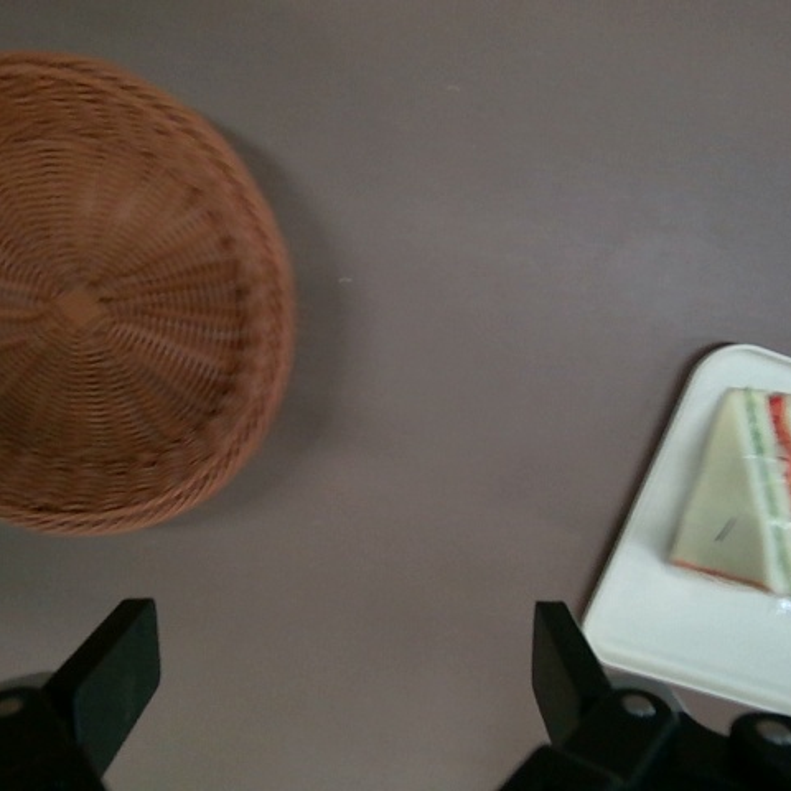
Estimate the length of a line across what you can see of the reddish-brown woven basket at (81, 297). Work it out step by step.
Physical span ≈ 28.7 cm
Opposite edges: (79, 58), (79, 533)
Apparent span = 533 - 58 = 475 px
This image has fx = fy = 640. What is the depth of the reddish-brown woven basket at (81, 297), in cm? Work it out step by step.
Distance = focal length · physical span / apparent span = 640 · 28.7 / 475 = 38.7 cm
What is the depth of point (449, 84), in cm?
41.0
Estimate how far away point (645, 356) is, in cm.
45.3
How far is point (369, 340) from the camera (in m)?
0.45
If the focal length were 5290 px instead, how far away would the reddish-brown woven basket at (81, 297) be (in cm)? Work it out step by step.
Distance = focal length · physical span / apparent span = 5290 · 28.7 / 475 = 319.6 cm
